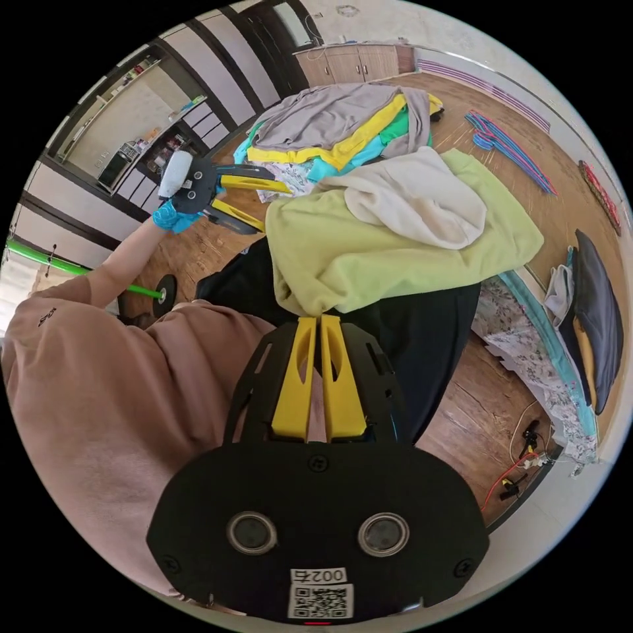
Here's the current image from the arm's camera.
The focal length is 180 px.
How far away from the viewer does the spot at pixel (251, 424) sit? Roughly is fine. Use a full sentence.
Relative to the camera, the spot at pixel (251, 424) sits at a depth of 2 inches.

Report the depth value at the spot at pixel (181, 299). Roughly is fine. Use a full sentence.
The camera's distance to the spot at pixel (181, 299) comes out to 51 inches.

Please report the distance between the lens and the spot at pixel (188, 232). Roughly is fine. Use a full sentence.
In camera coordinates, the spot at pixel (188, 232) has a depth of 57 inches.

